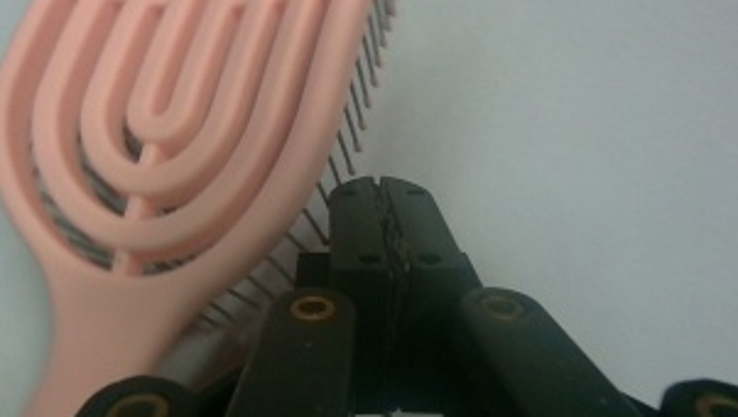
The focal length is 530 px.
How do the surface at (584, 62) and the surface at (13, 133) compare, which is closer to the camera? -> The surface at (13, 133)
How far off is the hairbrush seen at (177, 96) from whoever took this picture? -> 98 mm
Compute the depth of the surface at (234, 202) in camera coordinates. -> 92 mm
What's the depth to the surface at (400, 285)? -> 78 mm
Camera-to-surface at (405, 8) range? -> 146 mm
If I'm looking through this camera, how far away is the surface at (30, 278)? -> 115 mm
